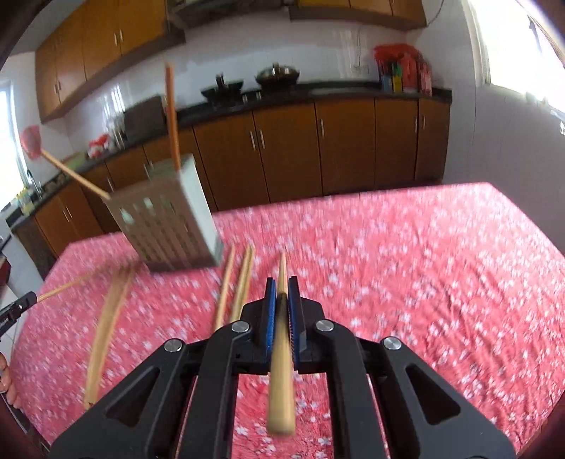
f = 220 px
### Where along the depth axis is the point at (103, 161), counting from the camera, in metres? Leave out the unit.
1.151

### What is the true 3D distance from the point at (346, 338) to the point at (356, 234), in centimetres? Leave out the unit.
26.6

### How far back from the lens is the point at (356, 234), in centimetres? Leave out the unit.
31.4

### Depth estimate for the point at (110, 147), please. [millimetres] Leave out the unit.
1485

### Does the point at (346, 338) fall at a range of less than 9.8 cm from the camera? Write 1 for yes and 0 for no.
1

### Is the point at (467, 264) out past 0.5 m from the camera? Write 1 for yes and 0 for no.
0

